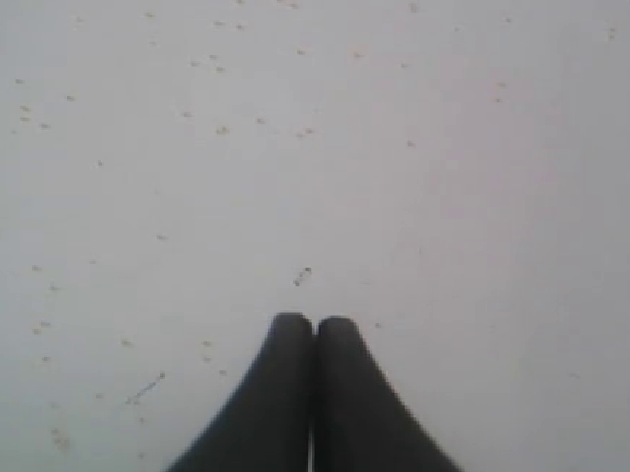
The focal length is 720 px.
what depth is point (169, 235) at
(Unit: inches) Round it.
~10 in
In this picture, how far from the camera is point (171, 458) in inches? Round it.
~10 in
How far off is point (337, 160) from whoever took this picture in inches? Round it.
~10 in
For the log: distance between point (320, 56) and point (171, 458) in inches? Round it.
~6 in
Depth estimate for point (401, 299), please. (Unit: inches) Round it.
~10 in
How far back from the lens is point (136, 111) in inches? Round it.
~10 in
